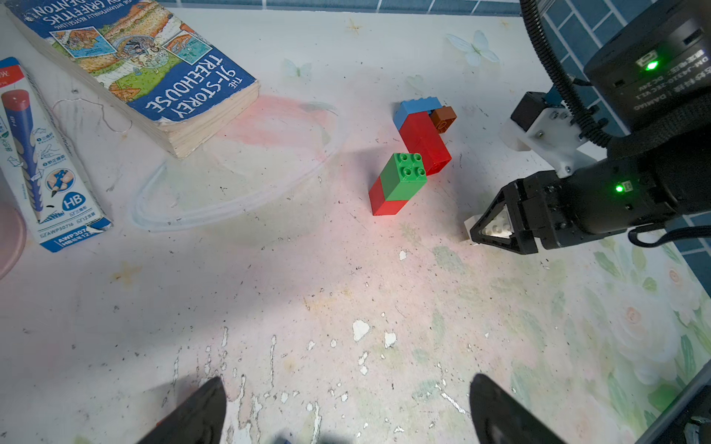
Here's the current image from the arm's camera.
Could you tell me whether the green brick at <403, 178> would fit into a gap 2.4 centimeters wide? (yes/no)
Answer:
No.
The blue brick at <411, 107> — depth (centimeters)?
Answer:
35.0 centimeters.
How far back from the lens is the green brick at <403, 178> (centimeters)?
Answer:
25.1 centimeters.
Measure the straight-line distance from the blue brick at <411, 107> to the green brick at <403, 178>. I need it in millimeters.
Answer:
156 millimeters.
